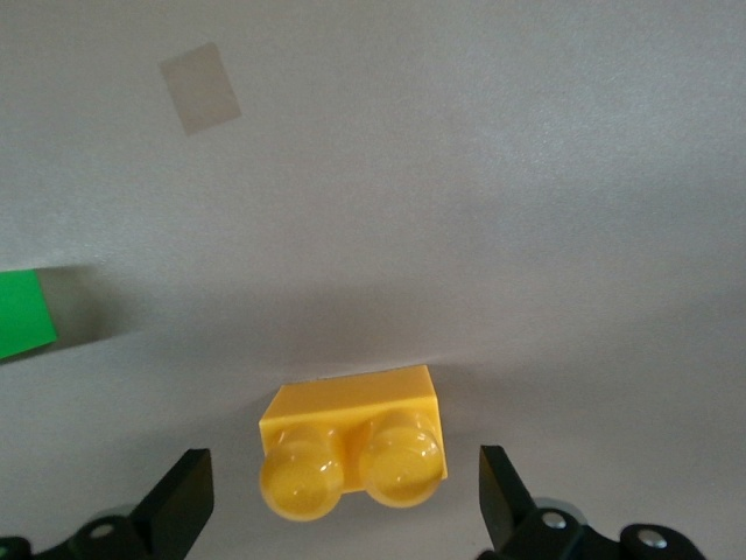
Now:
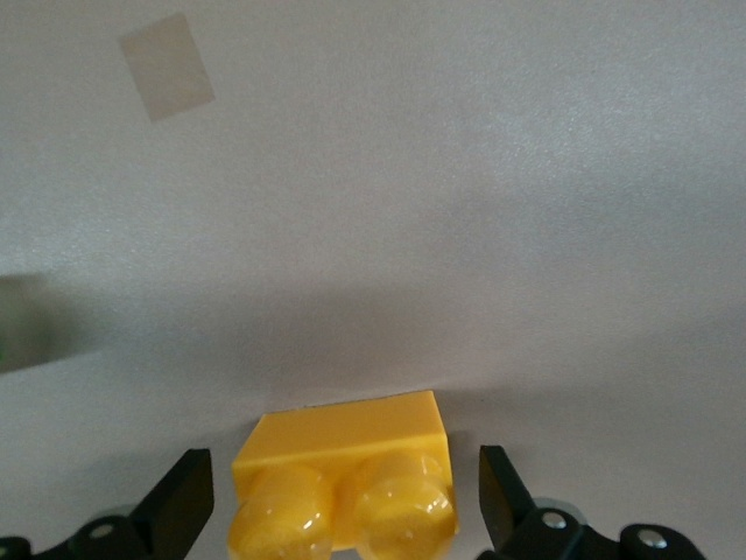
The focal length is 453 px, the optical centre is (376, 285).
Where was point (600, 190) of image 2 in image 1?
[570, 194]
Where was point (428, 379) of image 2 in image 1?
[423, 355]
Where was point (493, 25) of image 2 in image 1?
[479, 52]
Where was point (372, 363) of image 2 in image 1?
[375, 341]
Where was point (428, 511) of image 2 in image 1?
[422, 455]
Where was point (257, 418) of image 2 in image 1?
[277, 387]
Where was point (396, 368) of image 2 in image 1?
[396, 345]
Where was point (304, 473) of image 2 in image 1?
[320, 428]
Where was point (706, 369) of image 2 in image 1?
[661, 347]
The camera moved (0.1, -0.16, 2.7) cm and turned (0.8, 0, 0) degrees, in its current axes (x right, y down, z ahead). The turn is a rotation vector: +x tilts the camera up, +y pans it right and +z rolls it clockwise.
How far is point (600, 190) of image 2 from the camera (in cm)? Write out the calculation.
Match in image 1: (570, 194)
Lens distortion: small
Corrected for the turn = (570, 194) rotated by (-0.8, 0, 0) degrees = (569, 201)
Disparity in x = 569 - 600 = -31 px
Pixels from centre = 569 - 376 = 193 px
Depth = (focal length * move right - pixels from centre * move ahead) / disparity = (453 * 0.1 - 193 * 2.7) / (-31) = (45.3 - 521.1) / (-31) = -475.8 / (-31) = 15.3 cm
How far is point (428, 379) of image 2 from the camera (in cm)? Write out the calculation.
Match in image 1: (423, 355)
Lens distortion: small
Corrected for the turn = (423, 355) rotated by (-0.8, 0, 0) degrees = (423, 361)
Disparity in y = 361 - 379 = -18 px
Pixels from centre = 361 - 285 = 76 px
Depth = (focal length * move down - pixels from centre * move ahead) / disparity = (453 * (-0.16) - 76 * 2.7) / (-18) = (-72.48 - 205.2) / (-18) = -277.68 / (-18) = 15.4 cm
